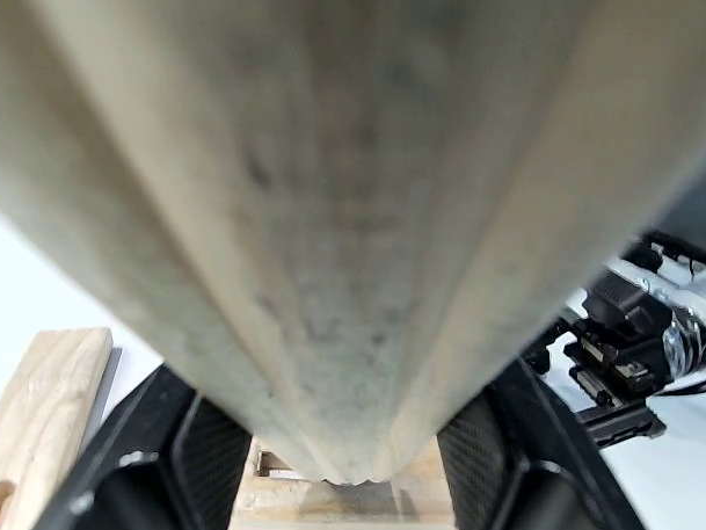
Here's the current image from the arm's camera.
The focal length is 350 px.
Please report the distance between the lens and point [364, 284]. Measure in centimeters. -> It's roughly 4.2 centimeters from the lens.
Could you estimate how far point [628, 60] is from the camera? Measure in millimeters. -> Approximately 31 millimeters.
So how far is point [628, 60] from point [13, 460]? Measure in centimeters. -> That's roughly 25.2 centimeters.
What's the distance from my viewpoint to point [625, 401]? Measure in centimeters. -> 21.4 centimeters or so.
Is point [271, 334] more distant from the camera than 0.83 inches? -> yes
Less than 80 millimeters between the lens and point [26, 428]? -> no
